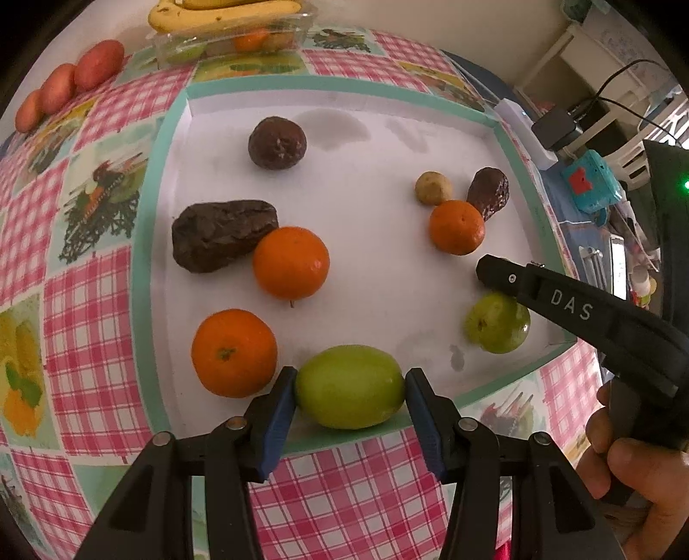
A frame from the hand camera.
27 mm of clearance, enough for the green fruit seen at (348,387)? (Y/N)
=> N
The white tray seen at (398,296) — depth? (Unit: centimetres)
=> 15.2 cm
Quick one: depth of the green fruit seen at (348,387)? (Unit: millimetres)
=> 100 mm
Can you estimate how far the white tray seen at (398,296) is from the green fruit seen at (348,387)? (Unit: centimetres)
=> 6.9 cm
